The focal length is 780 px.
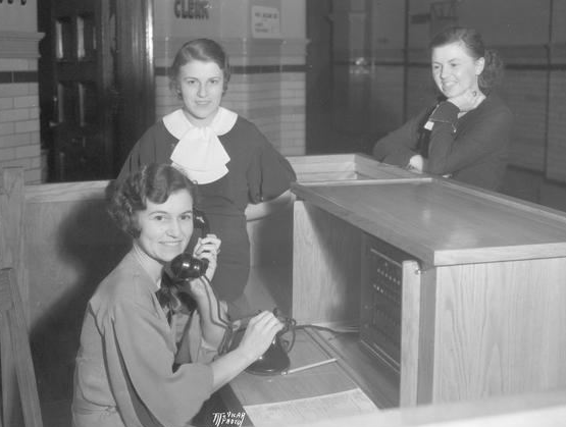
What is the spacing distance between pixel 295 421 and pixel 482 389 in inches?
11.6

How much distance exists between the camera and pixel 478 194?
143cm

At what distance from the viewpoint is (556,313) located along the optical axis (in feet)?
3.31

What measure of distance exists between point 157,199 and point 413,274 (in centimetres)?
51

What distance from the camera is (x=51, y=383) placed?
6.89ft

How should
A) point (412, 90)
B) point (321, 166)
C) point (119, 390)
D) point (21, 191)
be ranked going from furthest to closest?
point (412, 90), point (321, 166), point (21, 191), point (119, 390)

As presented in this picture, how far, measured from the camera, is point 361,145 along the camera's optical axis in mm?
9300

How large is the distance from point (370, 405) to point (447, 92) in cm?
108

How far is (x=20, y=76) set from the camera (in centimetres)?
332

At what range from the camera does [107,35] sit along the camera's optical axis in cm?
383

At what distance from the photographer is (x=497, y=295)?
0.97 m

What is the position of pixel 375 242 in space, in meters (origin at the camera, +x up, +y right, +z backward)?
(-0.05, 0.16, -1.38)

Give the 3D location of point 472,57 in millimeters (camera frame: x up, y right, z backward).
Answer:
(412, 501, -2054)

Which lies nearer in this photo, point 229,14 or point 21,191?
point 21,191

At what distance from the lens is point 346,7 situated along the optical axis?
33.3ft

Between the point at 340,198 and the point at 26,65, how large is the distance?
7.82ft

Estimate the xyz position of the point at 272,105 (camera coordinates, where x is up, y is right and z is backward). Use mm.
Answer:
(668, -63, -4797)

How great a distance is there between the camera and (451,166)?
190 centimetres

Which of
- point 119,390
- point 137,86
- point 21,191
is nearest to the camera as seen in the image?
point 119,390

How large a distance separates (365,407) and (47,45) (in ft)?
12.8

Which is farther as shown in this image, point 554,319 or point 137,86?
point 137,86

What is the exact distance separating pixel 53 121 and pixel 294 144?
5.04ft
